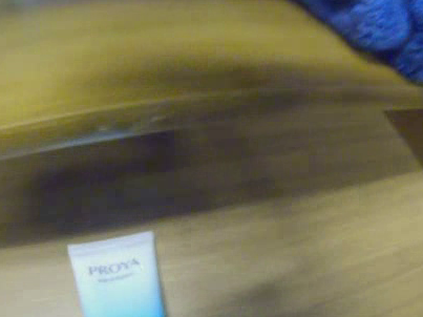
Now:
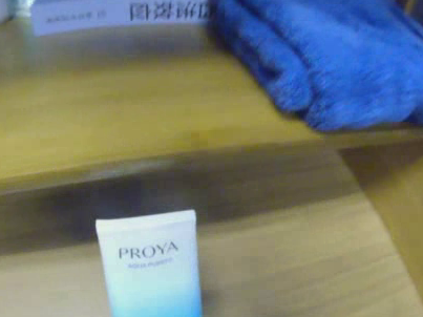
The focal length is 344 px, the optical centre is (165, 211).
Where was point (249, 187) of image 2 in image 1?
[291, 160]
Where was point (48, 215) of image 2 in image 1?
[35, 201]
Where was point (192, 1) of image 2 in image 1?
out of view
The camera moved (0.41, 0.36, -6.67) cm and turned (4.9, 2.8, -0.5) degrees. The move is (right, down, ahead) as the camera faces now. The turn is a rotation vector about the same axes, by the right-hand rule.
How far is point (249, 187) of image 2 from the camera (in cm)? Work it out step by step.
Match in image 1: (291, 160)
Lens distortion: too large to triangulate
Depth by eye: about 32.1 cm
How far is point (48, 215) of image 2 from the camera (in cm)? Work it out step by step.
Match in image 1: (35, 201)
Lens distortion: too large to triangulate
Depth by eye: about 28.6 cm
